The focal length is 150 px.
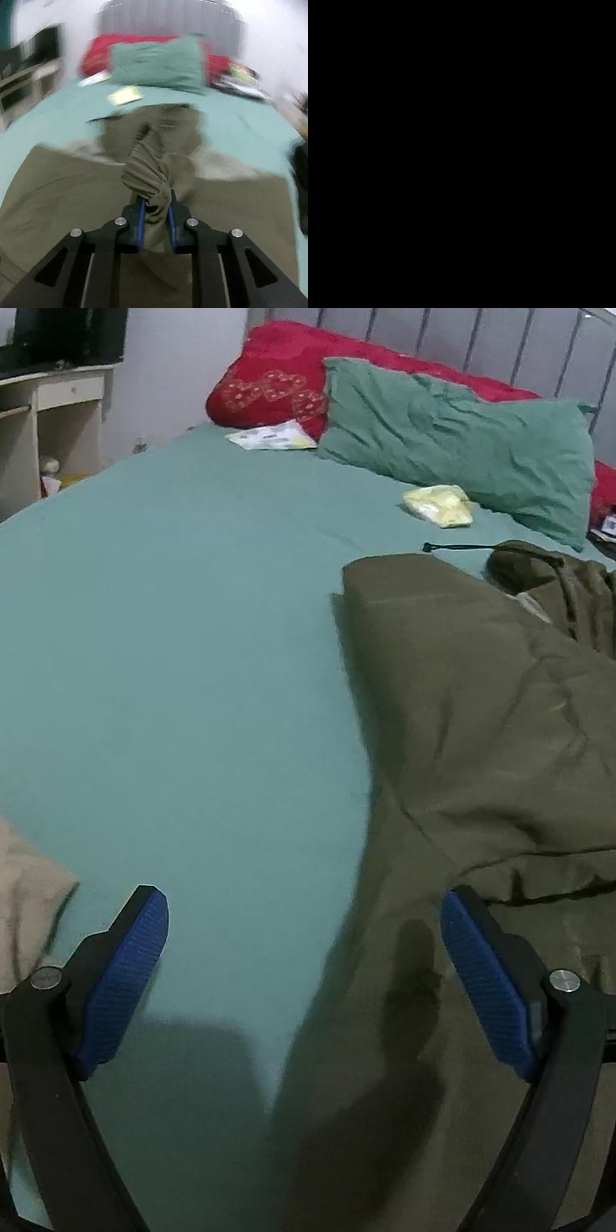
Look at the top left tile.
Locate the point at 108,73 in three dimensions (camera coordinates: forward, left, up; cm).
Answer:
(83.9, 30.8, 54.1)

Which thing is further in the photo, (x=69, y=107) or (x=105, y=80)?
(x=105, y=80)

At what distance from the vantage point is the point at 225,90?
781 mm

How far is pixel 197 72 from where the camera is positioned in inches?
26.15

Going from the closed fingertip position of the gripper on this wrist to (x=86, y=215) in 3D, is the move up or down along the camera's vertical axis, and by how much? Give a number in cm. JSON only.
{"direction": "down", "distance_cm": 6.8}

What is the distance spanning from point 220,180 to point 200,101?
49.5cm

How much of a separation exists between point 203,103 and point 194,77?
16.7 centimetres

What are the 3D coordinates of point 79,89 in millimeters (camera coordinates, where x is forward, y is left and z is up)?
(812, 496, 430)

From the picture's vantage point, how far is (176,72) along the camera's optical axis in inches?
26.10

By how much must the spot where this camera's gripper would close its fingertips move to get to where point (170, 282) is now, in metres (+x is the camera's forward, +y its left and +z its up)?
(0.013, -0.018, -0.137)

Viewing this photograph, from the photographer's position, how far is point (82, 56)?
1.20 meters

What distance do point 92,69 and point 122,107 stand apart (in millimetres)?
634

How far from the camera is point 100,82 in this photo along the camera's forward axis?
890 millimetres

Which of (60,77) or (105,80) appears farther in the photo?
(60,77)

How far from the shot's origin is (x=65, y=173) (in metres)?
0.28

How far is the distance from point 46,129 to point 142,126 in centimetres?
40.1

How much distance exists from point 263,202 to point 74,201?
0.37 meters

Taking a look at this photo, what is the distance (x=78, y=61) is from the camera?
4.037ft

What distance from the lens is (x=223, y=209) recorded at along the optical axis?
23.4 centimetres

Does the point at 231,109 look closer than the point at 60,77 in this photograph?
Yes

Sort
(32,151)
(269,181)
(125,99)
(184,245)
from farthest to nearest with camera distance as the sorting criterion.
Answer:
(125,99) > (32,151) > (269,181) > (184,245)

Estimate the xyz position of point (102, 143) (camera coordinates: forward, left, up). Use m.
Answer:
(0.331, 0.121, 0.025)

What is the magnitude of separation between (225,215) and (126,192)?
190 mm

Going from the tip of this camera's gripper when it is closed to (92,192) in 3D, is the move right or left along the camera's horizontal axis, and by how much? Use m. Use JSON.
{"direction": "left", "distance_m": 0.122}

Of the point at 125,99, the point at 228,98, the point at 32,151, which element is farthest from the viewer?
the point at 228,98

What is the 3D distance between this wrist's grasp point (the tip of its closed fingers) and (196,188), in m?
0.16

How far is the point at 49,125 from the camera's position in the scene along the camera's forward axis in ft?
1.55
